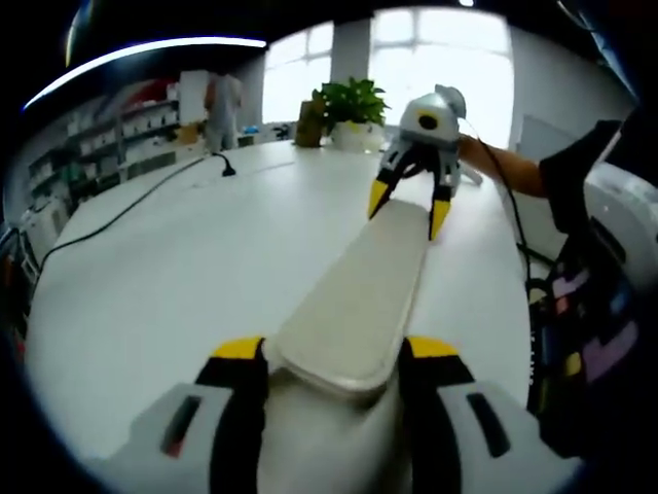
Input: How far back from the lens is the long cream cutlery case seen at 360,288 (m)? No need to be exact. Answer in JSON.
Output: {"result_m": 0.13}
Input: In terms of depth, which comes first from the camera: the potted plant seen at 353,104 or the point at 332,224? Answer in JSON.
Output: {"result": "point at 332,224"}
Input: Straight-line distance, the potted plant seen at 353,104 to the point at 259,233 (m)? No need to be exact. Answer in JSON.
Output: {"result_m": 0.88}
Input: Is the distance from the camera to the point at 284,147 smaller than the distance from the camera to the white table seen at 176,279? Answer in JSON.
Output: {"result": false}
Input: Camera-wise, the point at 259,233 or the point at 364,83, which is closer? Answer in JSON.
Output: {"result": "point at 259,233"}
